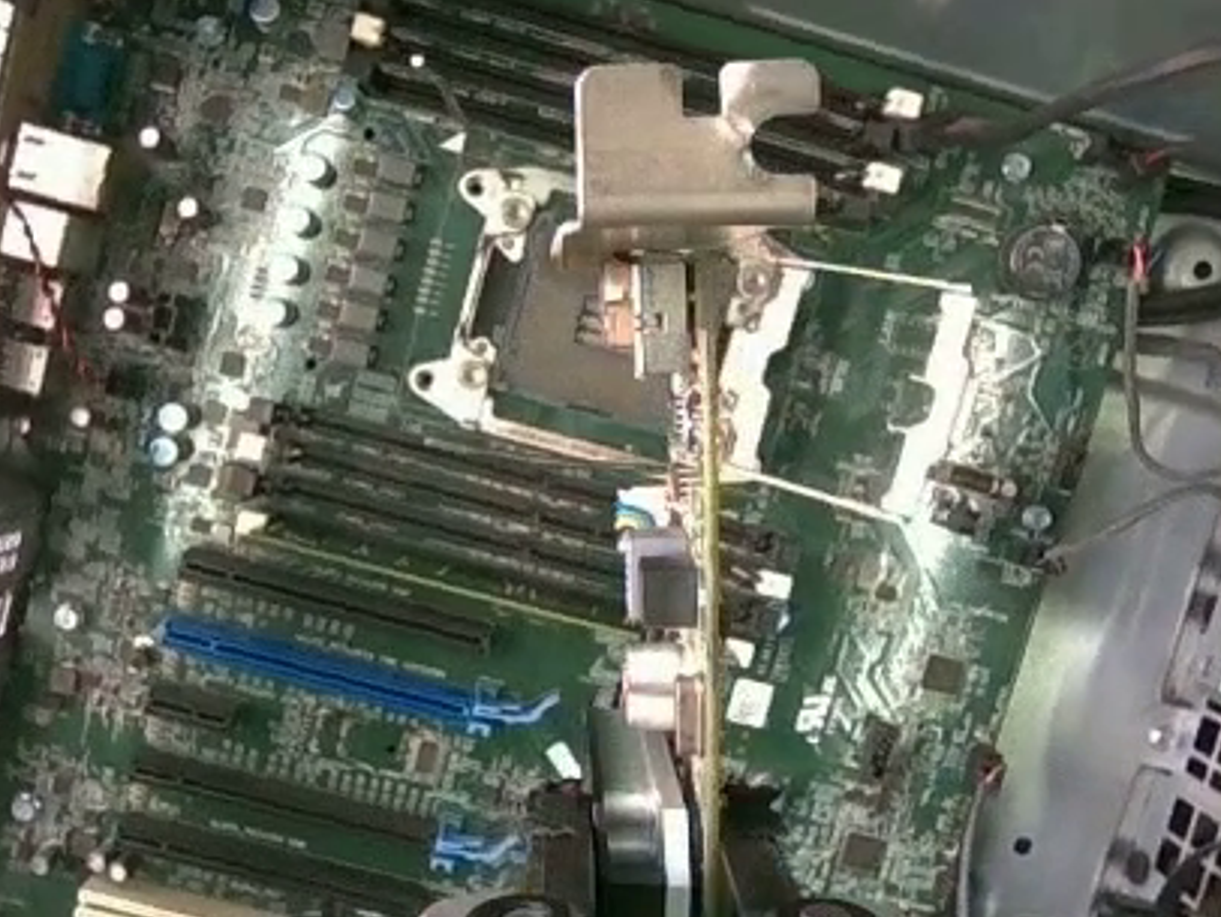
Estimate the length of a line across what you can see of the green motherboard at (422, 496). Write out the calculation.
True size ≈ 29.2 cm
Endpoints: (33, 403), (1024, 641)
Apparent size = √((1024 - 33)² + (641 - 403)²) = 1019 px
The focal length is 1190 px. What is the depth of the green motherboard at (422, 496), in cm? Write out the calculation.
Distance = focal length × true size / apparent size = 1190 × 29.2 / 1019 = 34.1 cm
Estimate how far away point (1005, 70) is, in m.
0.314
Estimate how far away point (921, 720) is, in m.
0.349
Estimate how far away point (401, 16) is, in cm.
32.0
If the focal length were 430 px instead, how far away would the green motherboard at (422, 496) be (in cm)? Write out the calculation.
Distance = focal length × true size / apparent size = 430 × 29.2 / 1019 = 12.3 cm
